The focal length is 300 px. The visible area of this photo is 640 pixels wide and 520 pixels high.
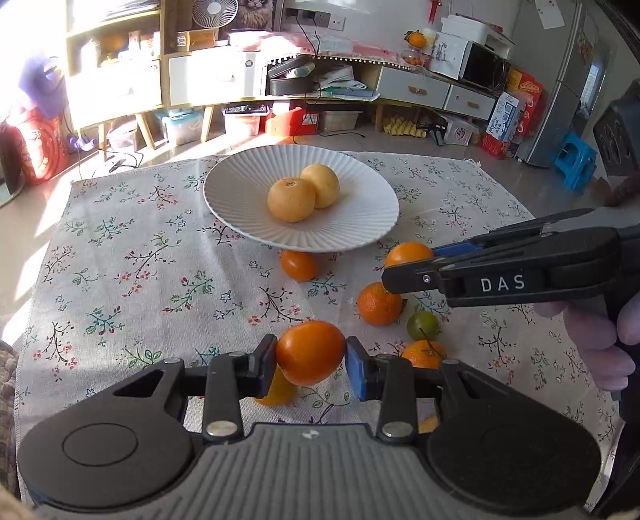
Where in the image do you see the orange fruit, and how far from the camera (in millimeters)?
(311, 353), 132 millimeters

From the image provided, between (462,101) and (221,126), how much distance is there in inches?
52.63

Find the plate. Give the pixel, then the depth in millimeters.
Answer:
(239, 208), 295 millimeters

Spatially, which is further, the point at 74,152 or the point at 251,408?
the point at 74,152

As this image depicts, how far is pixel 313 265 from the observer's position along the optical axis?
0.27 meters

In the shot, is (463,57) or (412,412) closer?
(412,412)

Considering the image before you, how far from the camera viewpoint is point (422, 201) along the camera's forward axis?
0.40 meters

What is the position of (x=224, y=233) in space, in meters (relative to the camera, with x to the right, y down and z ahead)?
(-0.088, -0.042, 0.294)

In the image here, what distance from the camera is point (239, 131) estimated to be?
3.786 ft

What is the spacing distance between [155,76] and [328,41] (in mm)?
718

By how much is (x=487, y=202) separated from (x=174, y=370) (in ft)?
1.74

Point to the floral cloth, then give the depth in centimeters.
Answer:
(119, 256), 25.6 centimeters

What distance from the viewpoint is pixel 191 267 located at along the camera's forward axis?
26.0cm

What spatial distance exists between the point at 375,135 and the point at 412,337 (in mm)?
1394

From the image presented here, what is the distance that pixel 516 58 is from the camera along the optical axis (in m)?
1.17

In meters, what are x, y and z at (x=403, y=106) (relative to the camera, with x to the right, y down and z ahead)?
(0.474, -0.853, 1.290)

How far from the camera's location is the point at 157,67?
770 mm

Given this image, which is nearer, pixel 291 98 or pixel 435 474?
pixel 435 474

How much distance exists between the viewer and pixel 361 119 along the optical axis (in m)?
1.43

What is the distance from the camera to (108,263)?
0.25m

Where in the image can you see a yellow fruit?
[276, 389]
